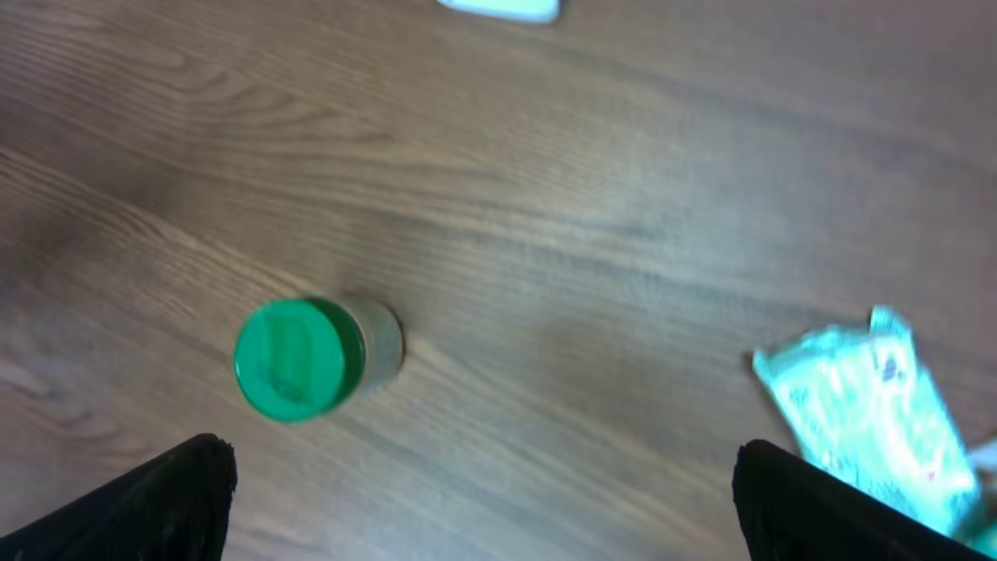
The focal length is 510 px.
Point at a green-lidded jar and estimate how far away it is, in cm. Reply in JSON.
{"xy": [317, 345], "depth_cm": 25.9}
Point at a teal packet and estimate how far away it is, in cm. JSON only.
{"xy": [846, 381], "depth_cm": 26.5}
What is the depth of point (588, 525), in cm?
31.0
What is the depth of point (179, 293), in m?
0.377
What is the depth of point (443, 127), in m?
0.338
